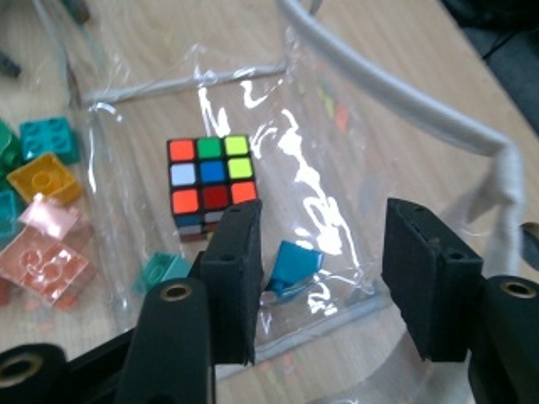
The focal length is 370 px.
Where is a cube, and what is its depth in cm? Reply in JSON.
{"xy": [214, 184], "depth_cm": 23.7}
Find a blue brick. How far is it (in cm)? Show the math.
Position in the image: (295, 268)
Opposite edges: (274, 267), (309, 279)
Apparent span = √((309 − 274)² + (279 − 267)²) = 37 px
Physical span ≈ 2.6 cm
Distance = focal length × physical span / apparent span = 370 × 2.6 / 37 = 26.0 cm
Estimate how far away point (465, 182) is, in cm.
35.2
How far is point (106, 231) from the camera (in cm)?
26.8
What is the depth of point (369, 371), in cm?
26.4
